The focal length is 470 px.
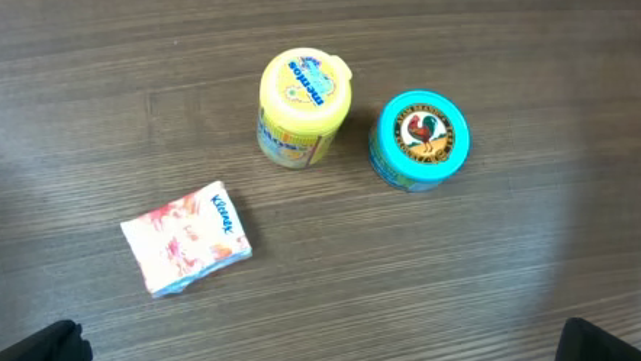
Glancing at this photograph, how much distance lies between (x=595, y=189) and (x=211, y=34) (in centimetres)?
35.3

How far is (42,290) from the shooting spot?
0.314 meters

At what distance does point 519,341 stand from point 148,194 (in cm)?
29.9

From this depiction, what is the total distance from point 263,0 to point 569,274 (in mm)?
342

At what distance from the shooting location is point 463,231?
373mm

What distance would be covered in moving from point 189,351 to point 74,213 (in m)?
0.126

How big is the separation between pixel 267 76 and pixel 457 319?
0.226 m

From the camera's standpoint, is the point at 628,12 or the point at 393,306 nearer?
the point at 393,306

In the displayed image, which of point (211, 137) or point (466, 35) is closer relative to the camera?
point (211, 137)

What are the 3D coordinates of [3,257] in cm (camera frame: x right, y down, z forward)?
(-21.4, 5.2, 31.6)

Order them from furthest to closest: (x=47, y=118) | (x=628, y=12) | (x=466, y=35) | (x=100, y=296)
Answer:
(x=628, y=12), (x=466, y=35), (x=47, y=118), (x=100, y=296)

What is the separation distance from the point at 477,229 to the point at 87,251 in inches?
11.48

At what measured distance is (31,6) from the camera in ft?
1.213

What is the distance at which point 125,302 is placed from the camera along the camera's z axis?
1.050 ft

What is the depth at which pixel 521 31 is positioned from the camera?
1.438ft

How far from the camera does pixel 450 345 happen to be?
347 mm

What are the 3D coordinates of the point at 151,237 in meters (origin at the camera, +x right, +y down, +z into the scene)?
(-0.109, 0.036, 0.303)

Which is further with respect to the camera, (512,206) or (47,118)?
(512,206)

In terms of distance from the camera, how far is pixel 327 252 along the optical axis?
35.1cm

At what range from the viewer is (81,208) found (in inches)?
13.10

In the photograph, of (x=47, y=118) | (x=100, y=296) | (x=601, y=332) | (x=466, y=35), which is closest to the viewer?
(x=601, y=332)

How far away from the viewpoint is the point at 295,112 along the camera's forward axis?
280mm

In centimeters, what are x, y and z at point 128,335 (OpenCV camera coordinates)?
(-12.9, 10.4, 31.5)
